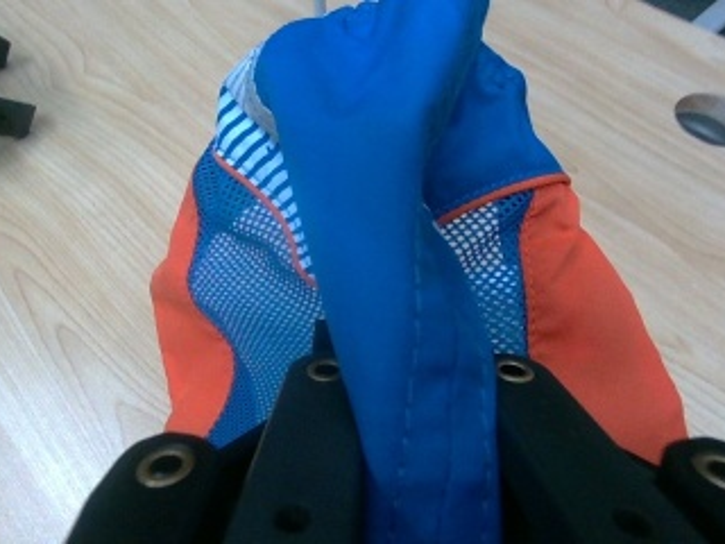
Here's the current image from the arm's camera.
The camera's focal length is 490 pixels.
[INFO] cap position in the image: (395,282)
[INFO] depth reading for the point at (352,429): 66 millimeters
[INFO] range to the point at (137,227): 291 millimeters
